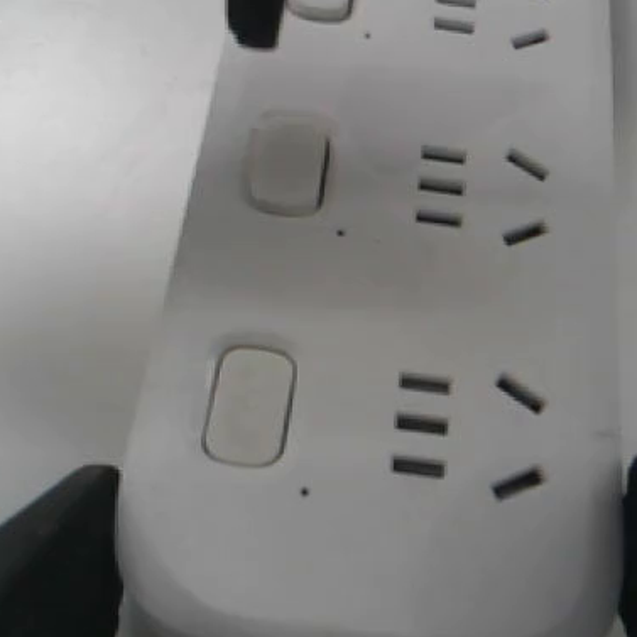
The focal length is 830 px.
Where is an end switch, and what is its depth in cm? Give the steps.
Position in the image: (249, 406)
Endpoints: (239, 464), (260, 348)
Size in the image = √((260 − 239)² + (464 − 348)²) = 118 px
Actual size ≈ 1.7 cm
Depth = focal length × actual size ÷ size in the image = 830 × 1.7 ÷ 118 = 12.0 cm
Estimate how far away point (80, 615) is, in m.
0.105
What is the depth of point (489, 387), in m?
0.122
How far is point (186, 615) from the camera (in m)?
0.104
